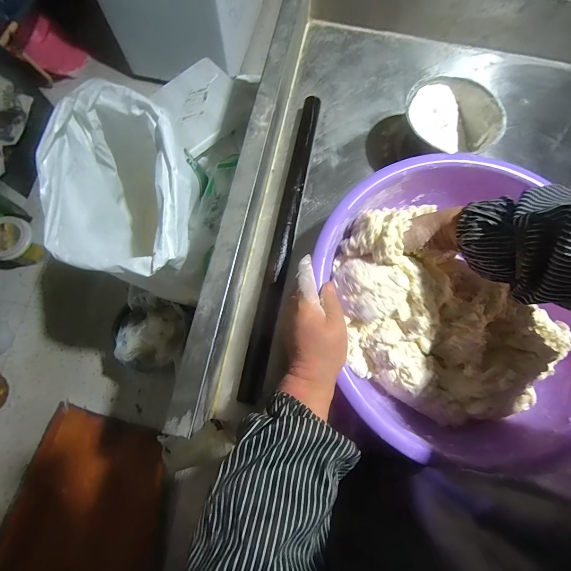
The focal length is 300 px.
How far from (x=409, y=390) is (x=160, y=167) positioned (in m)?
0.510

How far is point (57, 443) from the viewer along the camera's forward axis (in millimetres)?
1049

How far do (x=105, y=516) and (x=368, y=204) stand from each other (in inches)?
51.54

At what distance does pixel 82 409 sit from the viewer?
42.67 inches

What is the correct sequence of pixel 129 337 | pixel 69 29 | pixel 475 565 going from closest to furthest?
pixel 475 565
pixel 129 337
pixel 69 29

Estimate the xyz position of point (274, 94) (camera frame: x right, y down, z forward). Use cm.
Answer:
(-1.5, -27.5, 43.1)

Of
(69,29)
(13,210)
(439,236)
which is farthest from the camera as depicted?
(69,29)

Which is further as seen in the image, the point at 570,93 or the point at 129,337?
the point at 129,337

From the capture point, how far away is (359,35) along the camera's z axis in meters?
0.596

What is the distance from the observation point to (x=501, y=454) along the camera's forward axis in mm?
315

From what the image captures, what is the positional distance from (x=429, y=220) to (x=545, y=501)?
0.261m

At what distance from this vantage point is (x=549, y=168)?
1.724ft

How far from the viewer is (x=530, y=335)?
0.353m

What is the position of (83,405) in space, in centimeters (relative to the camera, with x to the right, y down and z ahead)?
(-73.7, 43.7, 108.9)

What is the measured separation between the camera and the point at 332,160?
52.2cm

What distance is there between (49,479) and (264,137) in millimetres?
1340

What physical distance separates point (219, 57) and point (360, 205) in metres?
1.244

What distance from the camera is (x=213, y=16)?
109.9 cm

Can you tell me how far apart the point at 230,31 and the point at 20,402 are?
1.621 metres

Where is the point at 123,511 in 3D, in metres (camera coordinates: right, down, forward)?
(-0.559, 0.778, 1.028)

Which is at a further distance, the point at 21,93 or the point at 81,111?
the point at 21,93

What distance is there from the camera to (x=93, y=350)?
1.137 m

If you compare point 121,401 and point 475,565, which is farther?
point 121,401
